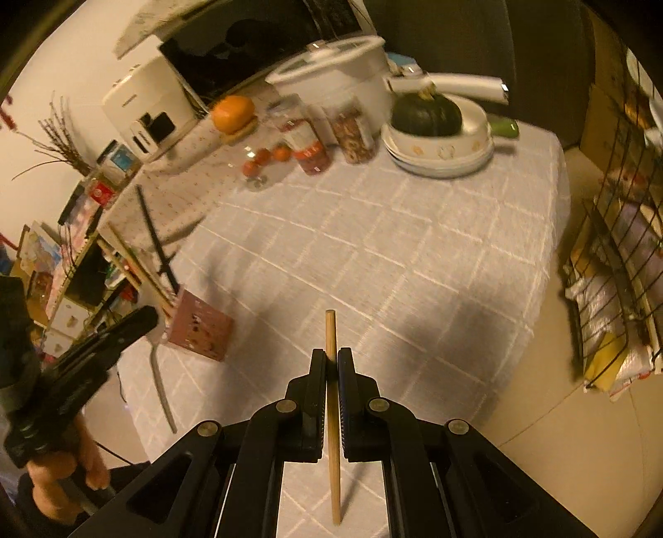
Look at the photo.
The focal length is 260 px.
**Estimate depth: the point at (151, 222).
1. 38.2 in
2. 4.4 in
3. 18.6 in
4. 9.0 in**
4. 9.0 in

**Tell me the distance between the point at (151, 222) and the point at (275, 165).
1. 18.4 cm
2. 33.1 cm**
2. 33.1 cm

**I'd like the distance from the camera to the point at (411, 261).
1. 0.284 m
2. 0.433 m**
1. 0.284 m

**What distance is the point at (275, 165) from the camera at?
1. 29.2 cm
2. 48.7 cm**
2. 48.7 cm

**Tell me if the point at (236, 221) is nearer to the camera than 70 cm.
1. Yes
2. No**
1. Yes

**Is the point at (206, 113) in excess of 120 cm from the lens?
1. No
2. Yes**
1. No

